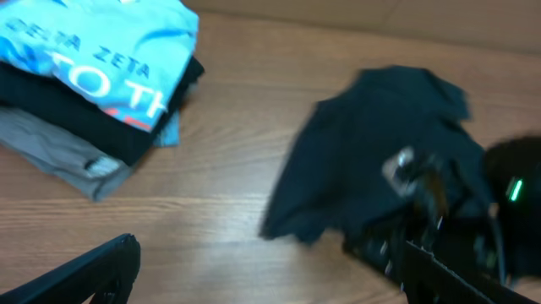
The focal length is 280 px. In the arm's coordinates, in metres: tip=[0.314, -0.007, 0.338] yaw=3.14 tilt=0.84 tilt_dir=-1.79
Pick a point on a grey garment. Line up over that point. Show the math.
Grey garment: pixel (62, 154)
Spot straight below the gripper: (217, 252)
Offset right in the picture ≈ -0.200 m
Offset up in the picture ≈ 0.112 m
Picture right, in the arm's axes = (cos(yaw), sin(yaw)) = (cos(3.14), sin(3.14)) = (-1.000, 0.002)
Picture up, in the arm's axes = (-sin(yaw), cos(yaw)) = (-0.002, -1.000)
Move = offset right × picture right + offset up × picture up = -0.200 × (-1.000, 0.002) + 0.112 × (-0.002, -1.000) = (0.200, -0.112) m
Goal = tip + move = (0.314, -0.007) + (0.200, -0.112) = (0.514, -0.119) m
Length of the move = √(0.200² + (-0.112)²) = 0.229 m
Lined up before the move (within 0.02 m)? 0.229 ≥ 0.02, so no
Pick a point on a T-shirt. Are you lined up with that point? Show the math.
T-shirt: pixel (113, 46)
Spot straight below the gripper: (217, 252)
Offset right in the picture ≈ -0.138 m
Offset up in the picture ≈ 0.215 m
Picture right, in the arm's axes = (cos(yaw), sin(yaw)) = (cos(3.14), sin(3.14)) = (-1.000, 0.002)
Picture up, in the arm's axes = (-sin(yaw), cos(yaw)) = (-0.002, -1.000)
Move = offset right × picture right + offset up × picture up = -0.138 × (-1.000, 0.002) + 0.215 × (-0.002, -1.000) = (0.138, -0.215) m
Goal = tip + move = (0.314, -0.007) + (0.138, -0.215) = (0.452, -0.222) m
Length of the move = √(0.138² + (-0.215)²) = 0.255 m
Lined up (within 0.02 m)? 0.255 ≥ 0.02, so no
